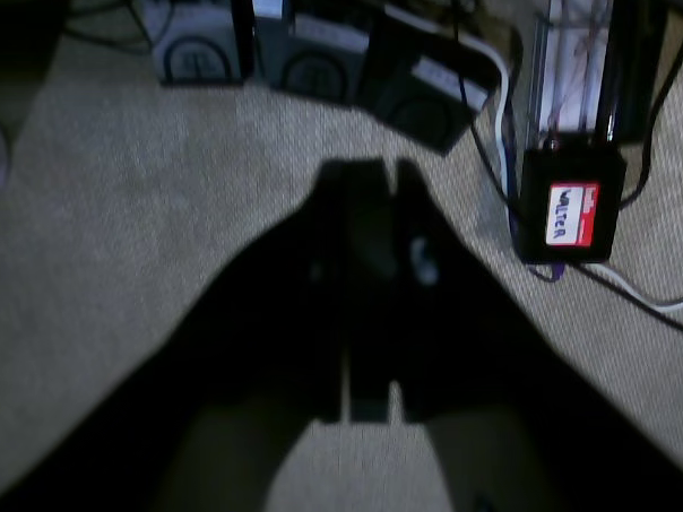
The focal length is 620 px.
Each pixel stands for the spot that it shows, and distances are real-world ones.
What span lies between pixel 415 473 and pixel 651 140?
2.203 ft

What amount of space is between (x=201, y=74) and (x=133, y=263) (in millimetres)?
319

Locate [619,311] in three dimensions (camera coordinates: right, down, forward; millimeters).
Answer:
(407, 81, 887)

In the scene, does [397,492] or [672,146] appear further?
[397,492]

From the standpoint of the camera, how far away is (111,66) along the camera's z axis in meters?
0.721

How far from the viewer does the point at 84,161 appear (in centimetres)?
79.1

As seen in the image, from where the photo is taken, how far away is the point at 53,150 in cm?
78.4

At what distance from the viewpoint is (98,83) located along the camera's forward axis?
28.82 inches

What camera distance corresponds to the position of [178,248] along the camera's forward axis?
859 millimetres

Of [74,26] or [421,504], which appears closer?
[74,26]

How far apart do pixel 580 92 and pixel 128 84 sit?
517mm

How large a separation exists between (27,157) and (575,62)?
0.669 meters

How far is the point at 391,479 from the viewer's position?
3.586 ft

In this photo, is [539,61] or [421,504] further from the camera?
[421,504]

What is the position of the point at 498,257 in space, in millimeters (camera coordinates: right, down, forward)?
(216, 1, 840)

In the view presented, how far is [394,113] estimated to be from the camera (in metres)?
0.696

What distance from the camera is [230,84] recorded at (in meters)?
0.694
